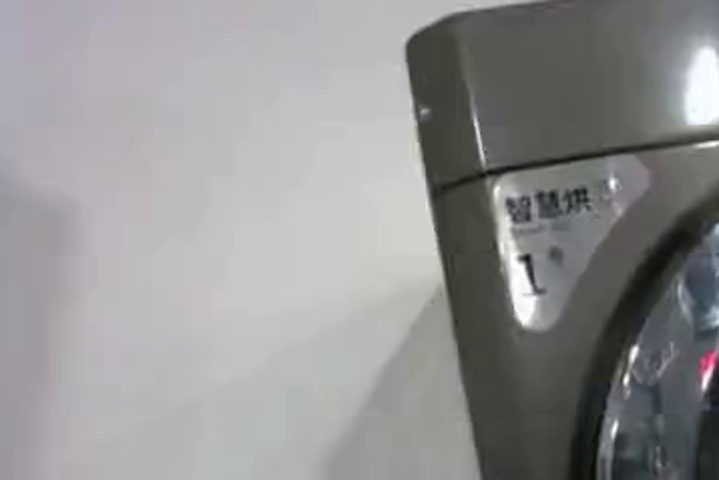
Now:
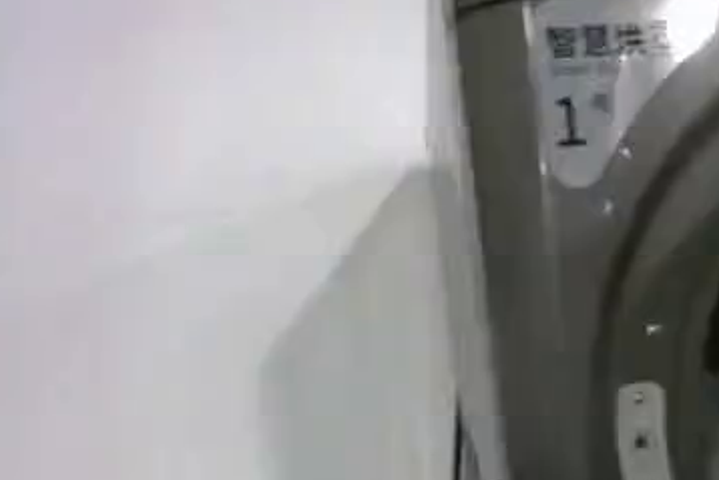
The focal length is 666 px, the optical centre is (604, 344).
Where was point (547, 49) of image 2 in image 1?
[507, 216]
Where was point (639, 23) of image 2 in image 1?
[586, 184]
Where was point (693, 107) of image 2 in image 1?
[640, 248]
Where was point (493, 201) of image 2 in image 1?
[472, 348]
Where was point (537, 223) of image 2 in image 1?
[509, 365]
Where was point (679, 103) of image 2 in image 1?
[627, 246]
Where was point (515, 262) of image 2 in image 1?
[494, 399]
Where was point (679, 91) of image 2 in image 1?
[626, 236]
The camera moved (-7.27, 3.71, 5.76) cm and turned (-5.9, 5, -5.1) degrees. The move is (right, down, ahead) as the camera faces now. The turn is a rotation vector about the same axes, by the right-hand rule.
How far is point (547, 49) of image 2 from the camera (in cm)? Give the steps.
Match in image 1: (507, 216)
Lens distortion: small
Corrected for the turn = (507, 216) rotated by (5.9, -5, 5.1) degrees = (459, 129)
Parallax in x = 459 − 547 = -88 px
Pixels from centre = 459 − 604 = -145 px
Depth = (focal length × move right − pixels from centre × move ahead) ÷ parallax = (666 × (-7.27) − (-145) × 5.76) ÷ (-88) = (-4841.82 − (-835.2)) ÷ (-88) = -4006.62 ÷ (-88) = 45.5 cm
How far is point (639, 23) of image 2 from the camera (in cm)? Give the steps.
Match in image 1: (586, 184)
Lens distortion: small
Corrected for the turn = (586, 184) rotated by (5.9, -5, 5.1) degrees = (544, 105)
Parallax in x = 544 − 639 = -95 px
Pixels from centre = 544 − 604 = -60 px
Depth = (focal length × move right − pixels from centre × move ahead) ÷ parallax = (666 × (-7.27) − (-60) × 5.76) ÷ (-95) = (-4841.82 − (-345.6)) ÷ (-95) = -4496.22 ÷ (-95) = 47.3 cm
